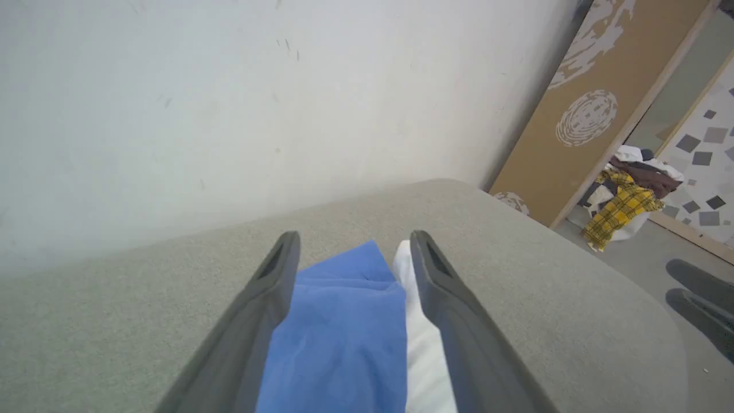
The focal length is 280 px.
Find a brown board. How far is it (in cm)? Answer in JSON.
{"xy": [591, 108], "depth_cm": 75.3}
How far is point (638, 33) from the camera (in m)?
0.643
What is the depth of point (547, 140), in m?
0.892
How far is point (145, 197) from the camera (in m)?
0.410
